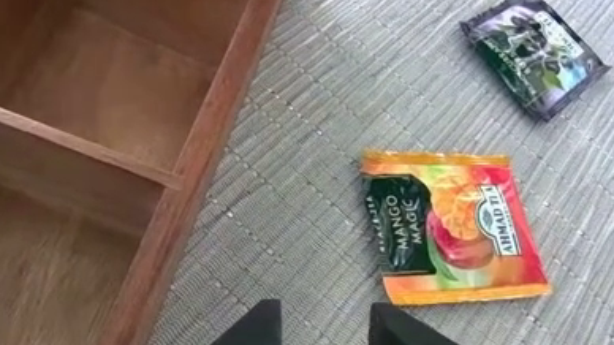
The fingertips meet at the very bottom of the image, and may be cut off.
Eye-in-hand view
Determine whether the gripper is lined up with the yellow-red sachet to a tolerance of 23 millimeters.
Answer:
Nope.
